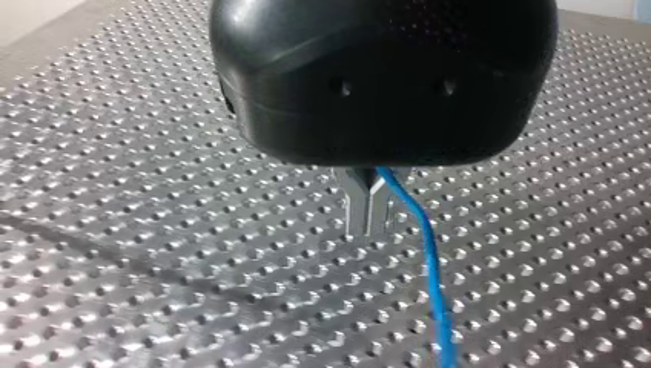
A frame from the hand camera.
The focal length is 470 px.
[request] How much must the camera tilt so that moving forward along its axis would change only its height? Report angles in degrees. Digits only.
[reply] 48
